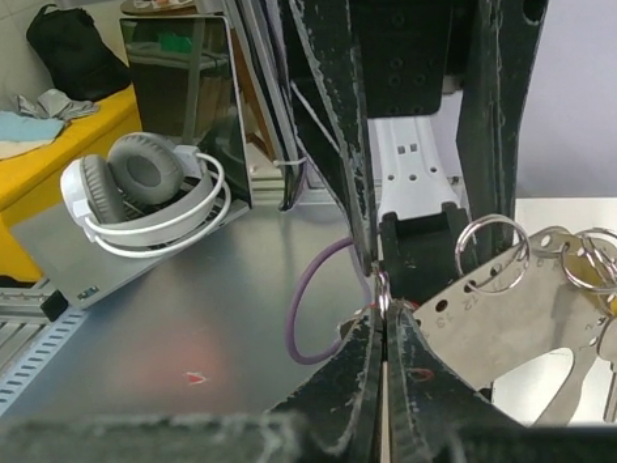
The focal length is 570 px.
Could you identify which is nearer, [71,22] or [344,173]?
[344,173]

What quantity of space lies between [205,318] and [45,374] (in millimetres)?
168

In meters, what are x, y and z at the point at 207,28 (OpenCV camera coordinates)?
(-0.120, -0.247, 0.719)

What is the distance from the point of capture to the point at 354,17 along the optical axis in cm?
19.1

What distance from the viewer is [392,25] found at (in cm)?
19.2

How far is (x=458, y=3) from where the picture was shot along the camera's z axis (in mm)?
185

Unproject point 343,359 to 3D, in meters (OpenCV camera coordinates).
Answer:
(0.007, 0.023, 0.103)

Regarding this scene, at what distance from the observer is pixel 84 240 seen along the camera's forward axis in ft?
2.593

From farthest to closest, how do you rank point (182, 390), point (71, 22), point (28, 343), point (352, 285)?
point (71, 22) → point (28, 343) → point (352, 285) → point (182, 390)

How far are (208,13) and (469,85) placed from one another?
1.926 feet

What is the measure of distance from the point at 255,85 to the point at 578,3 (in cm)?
38.5

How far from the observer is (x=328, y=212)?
74.7 cm

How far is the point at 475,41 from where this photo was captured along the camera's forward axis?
0.181 metres

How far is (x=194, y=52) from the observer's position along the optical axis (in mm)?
760

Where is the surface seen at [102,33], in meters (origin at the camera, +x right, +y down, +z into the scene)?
(-0.915, -0.894, 2.734)

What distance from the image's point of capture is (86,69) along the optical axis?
2.681m

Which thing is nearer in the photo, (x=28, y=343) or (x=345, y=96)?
(x=345, y=96)

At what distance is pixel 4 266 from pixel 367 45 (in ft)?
7.871

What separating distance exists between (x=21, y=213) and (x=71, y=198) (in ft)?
5.371

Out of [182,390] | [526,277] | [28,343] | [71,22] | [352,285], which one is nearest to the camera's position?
[526,277]

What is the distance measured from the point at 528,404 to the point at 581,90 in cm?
37.9

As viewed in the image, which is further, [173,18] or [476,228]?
[173,18]

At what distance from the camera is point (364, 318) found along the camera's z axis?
5.12 inches
